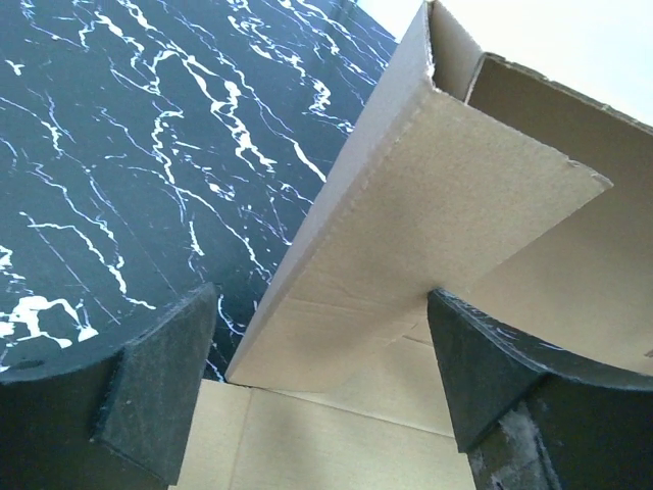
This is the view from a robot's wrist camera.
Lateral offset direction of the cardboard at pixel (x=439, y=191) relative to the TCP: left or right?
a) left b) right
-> b
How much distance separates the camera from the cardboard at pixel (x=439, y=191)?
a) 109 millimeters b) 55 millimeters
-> a
